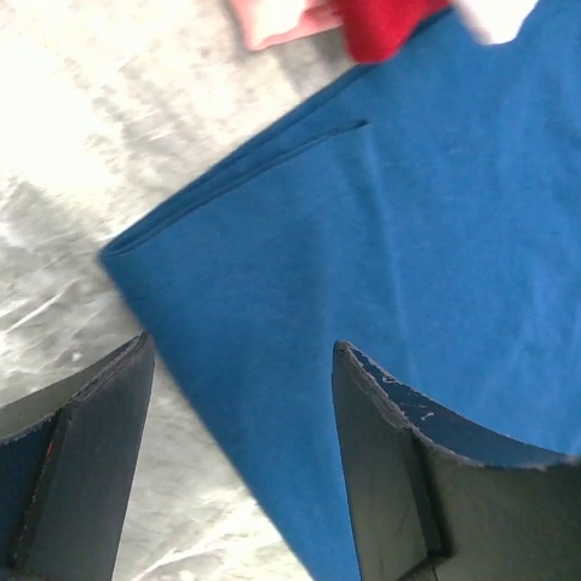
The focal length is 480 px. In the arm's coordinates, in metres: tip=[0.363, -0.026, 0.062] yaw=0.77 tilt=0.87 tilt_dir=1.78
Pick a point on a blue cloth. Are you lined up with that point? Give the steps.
Blue cloth: at (423, 218)
Where the gripper would land if lowered vertically: (183, 320)
Offset right in the picture ~ 0.131 m
Offset up in the picture ~ 0.040 m
Picture right, in the arm's axes = (cos(yaw), sin(yaw)) = (cos(0.77), sin(0.77)) = (0.718, 0.696)
Picture up, in the arm's axes = (-sin(yaw), cos(yaw)) = (-0.696, 0.718)
Move = offset right * picture right + offset up * picture up = 0.131 * (0.718, 0.696) + 0.040 * (-0.696, 0.718) = (0.066, 0.120) m
New position = tip + move = (0.363, -0.026) + (0.066, 0.120) = (0.429, 0.094) m
Distance to move = sqrt(0.066**2 + 0.120**2) = 0.137 m
Lined up (within 0.02 m)? 0.137 >= 0.02, so no
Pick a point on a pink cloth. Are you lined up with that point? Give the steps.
Pink cloth: at (271, 23)
Where the gripper would land if lowered vertically: (183, 320)
Offset right in the picture ~ 0.024 m
Offset up in the picture ~ 0.106 m
Picture right, in the arm's axes = (cos(yaw), sin(yaw)) = (cos(0.77), sin(0.77)) = (0.718, 0.696)
Picture up, in the arm's axes = (-sin(yaw), cos(yaw)) = (-0.696, 0.718)
Move = offset right * picture right + offset up * picture up = 0.024 * (0.718, 0.696) + 0.106 * (-0.696, 0.718) = (-0.057, 0.093) m
New position = tip + move = (0.363, -0.026) + (-0.057, 0.093) = (0.306, 0.067) m
Distance to move = sqrt((-0.057)**2 + 0.093**2) = 0.109 m
Lined up (within 0.02 m)? 0.109 >= 0.02, so no
